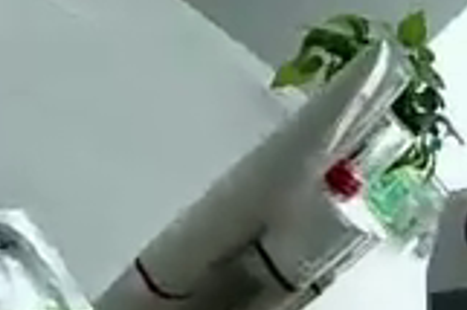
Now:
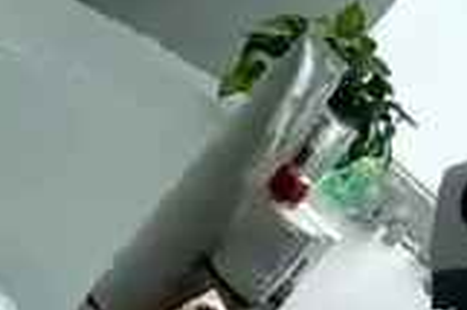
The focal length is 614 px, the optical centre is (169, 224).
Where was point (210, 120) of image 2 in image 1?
[265, 109]
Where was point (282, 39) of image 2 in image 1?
[344, 38]
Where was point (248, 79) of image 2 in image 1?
[303, 73]
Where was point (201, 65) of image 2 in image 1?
[258, 53]
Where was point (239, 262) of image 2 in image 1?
[287, 246]
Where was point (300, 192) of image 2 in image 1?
[353, 188]
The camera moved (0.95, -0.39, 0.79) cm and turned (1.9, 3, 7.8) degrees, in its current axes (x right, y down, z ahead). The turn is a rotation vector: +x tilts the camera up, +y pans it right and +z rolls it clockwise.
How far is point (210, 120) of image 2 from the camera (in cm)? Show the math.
Match in image 1: (265, 109)
Lens distortion: small
Corrected for the turn = (265, 109) rotated by (-1.9, -3, -7.8) degrees = (217, 121)
Disparity in x = 217 − 210 = 7 px, too small to triangulate
Depth by eye ≈ 117.5 cm
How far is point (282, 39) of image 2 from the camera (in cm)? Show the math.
Match in image 1: (344, 38)
Lens distortion: too large to triangulate
Depth by eye ≈ 126.3 cm
